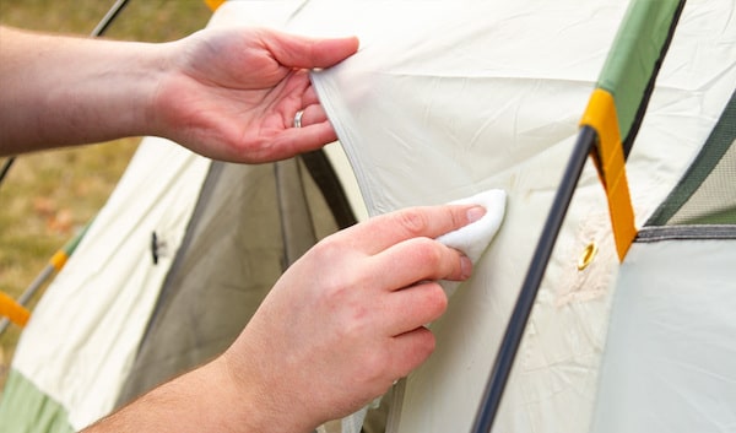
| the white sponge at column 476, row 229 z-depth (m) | 1.167 |
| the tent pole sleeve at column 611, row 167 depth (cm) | 106.4 |
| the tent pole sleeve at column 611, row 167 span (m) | 0.136 |
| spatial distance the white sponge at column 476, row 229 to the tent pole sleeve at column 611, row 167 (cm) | 15.1 |
